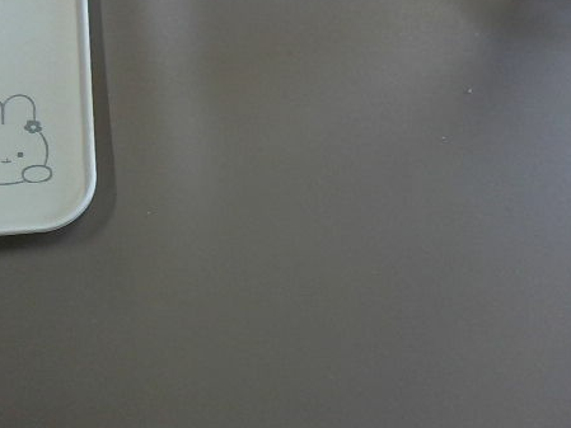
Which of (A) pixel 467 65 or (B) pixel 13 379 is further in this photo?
(A) pixel 467 65

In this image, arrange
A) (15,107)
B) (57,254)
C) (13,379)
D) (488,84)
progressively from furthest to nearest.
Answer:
(488,84) → (15,107) → (57,254) → (13,379)

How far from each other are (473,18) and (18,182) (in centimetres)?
34.4

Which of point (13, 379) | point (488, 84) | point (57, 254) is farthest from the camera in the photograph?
point (488, 84)

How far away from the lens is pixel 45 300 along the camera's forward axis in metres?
0.36

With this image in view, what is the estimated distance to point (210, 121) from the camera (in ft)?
1.33

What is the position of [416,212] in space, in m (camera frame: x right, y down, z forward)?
(0.089, -0.001, 0.399)

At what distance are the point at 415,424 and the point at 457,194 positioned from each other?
0.509ft

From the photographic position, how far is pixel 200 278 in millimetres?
372

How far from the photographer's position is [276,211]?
0.39 m

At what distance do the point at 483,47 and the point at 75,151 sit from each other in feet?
0.99

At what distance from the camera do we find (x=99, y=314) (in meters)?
0.36

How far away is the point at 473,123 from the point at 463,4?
0.10 meters

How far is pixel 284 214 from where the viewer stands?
0.39 m

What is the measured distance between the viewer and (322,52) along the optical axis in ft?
1.41

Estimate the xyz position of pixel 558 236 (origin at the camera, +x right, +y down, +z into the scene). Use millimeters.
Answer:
(188, 16, 403)

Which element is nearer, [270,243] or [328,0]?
[270,243]

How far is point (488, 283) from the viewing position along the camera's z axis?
38.8 centimetres

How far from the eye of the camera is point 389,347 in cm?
37.0

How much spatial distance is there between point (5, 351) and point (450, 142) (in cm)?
31.7

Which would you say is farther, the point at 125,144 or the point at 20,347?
the point at 125,144

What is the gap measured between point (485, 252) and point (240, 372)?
180 mm

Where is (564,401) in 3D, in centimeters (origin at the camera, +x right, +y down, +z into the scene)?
(17.7, 12.0, 36.9)
